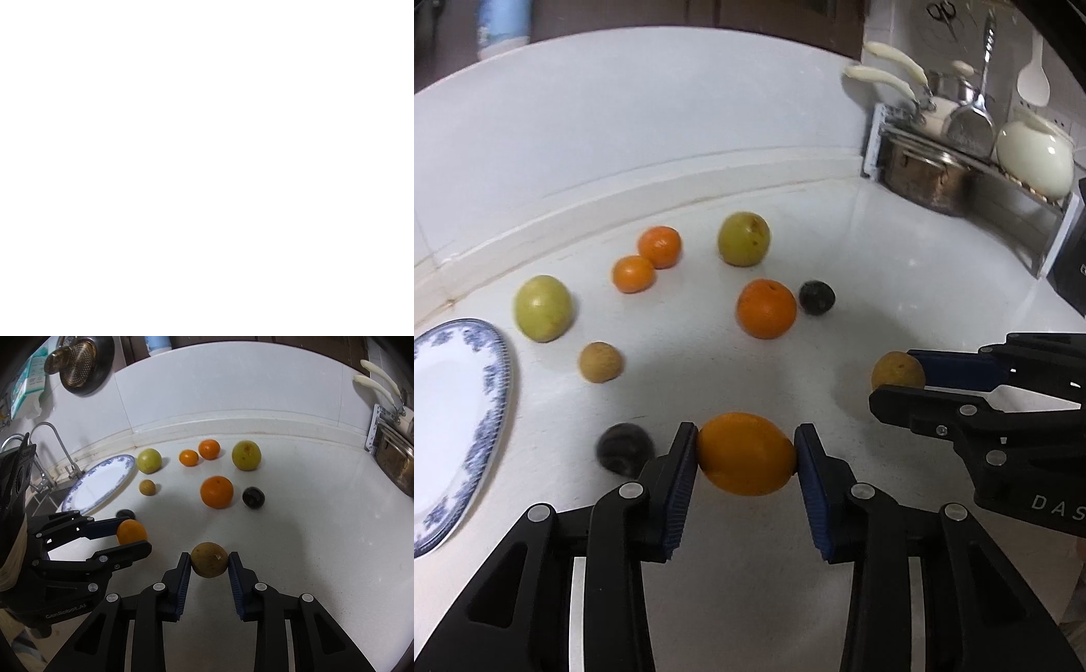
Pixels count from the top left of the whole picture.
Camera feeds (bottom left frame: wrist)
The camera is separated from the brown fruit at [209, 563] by 10.5cm.
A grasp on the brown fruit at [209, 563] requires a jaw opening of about 2.6cm.
